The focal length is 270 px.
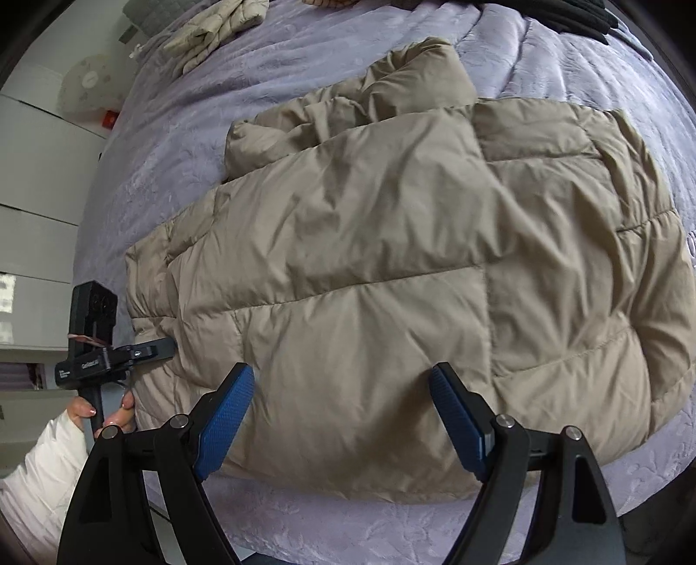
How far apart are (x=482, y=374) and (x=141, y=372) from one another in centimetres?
31.2

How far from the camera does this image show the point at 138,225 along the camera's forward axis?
0.372 meters

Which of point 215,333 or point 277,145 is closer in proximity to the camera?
point 215,333

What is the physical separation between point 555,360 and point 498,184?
0.352 ft

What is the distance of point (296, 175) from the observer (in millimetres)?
162

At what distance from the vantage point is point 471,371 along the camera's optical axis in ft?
0.401

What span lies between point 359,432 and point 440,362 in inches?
2.30

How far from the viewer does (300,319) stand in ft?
0.499

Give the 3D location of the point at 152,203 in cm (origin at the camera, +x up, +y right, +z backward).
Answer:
(15.6, -33.8, -36.2)

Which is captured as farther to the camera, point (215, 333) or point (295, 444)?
point (215, 333)

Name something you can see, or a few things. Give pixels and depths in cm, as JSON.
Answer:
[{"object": "lilac bedspread", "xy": [209, 121], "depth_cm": 33.7}]

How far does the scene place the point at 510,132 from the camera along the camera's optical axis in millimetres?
121

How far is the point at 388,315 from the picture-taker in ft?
0.451

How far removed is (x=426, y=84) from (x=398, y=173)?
4.36 inches

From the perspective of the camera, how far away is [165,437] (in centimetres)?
6.1

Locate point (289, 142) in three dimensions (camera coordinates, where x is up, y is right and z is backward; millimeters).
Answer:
(142, -52, -220)

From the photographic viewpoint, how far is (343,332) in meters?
0.143

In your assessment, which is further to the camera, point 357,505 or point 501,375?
point 357,505
